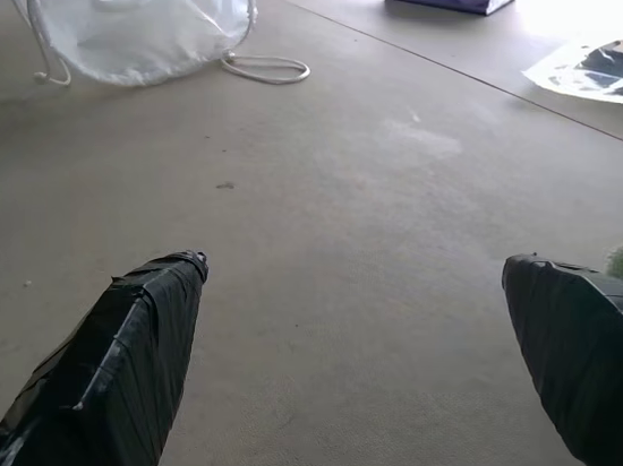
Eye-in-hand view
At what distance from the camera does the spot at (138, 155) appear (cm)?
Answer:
It's 23.6 centimeters away.
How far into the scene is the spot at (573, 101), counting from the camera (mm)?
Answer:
Depth: 296 millimeters.
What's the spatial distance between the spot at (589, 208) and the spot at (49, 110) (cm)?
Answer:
Around 30.6 centimeters.
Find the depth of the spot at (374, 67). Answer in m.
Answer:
Looks like 0.335 meters.
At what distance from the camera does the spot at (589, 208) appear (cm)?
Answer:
I'd estimate 20.9 centimeters.
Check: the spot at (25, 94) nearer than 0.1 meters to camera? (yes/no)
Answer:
No.
